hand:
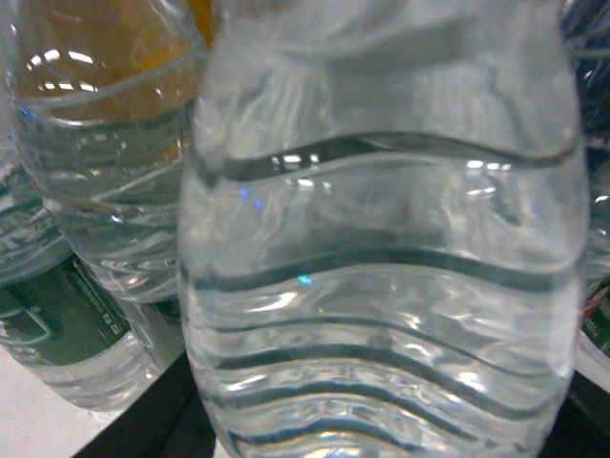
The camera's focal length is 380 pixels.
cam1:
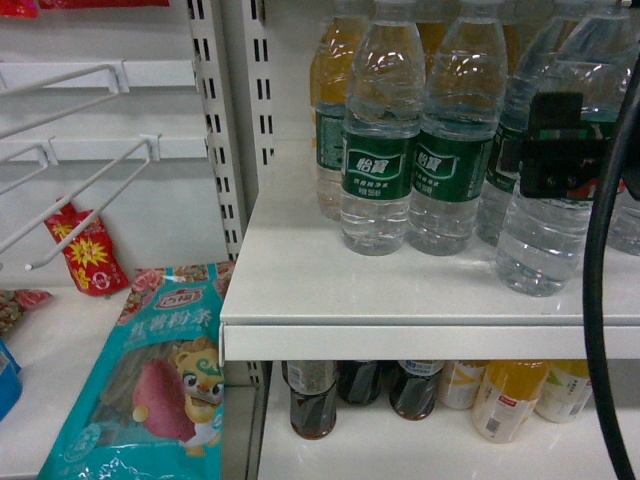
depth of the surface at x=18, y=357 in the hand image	15.6 cm
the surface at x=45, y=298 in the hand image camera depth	13.2 cm
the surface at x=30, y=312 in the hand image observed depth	13.4 cm
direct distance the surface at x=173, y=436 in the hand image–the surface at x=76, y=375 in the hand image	13.5 cm
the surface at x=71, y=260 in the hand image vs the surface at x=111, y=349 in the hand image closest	the surface at x=71, y=260 in the hand image
